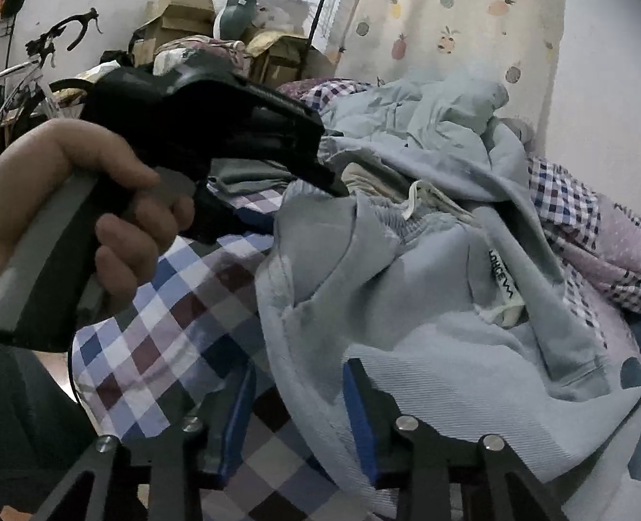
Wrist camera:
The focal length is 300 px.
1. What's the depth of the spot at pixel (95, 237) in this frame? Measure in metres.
0.088 m
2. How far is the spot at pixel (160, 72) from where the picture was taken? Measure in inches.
41.8 in
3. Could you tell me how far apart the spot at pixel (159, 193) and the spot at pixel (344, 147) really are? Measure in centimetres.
39.6 cm
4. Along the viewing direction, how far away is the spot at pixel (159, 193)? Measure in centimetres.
11.7 cm
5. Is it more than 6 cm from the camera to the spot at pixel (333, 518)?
yes
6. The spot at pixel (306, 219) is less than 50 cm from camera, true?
yes
